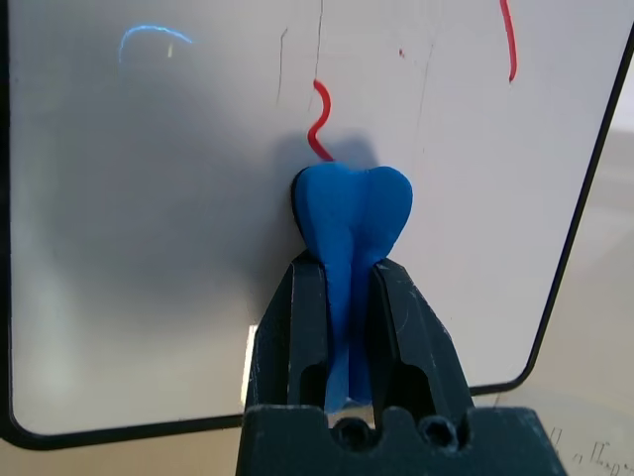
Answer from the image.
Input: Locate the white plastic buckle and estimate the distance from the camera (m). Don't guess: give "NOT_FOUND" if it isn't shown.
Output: NOT_FOUND
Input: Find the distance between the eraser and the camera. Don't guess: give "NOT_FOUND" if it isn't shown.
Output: I'd estimate 0.111 m.
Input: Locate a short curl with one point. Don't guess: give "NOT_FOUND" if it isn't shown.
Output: (318, 121)
